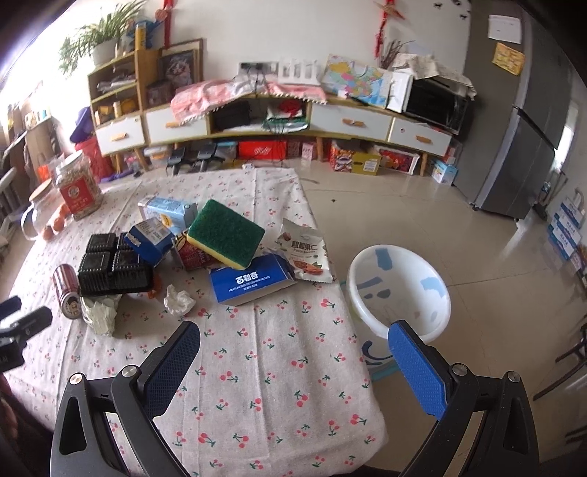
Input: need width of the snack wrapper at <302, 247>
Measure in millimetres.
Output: About 66 mm, judging by the image.
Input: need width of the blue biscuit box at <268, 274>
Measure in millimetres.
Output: About 42 mm, judging by the image.
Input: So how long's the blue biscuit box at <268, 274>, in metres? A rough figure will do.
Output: Roughly 0.10 m.
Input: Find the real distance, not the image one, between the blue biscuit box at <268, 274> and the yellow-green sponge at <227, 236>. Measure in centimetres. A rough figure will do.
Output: Around 7 cm.
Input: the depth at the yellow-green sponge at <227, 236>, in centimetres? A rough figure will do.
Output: I'd say 27 cm.
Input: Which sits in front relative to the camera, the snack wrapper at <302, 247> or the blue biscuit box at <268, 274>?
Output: The blue biscuit box is closer.
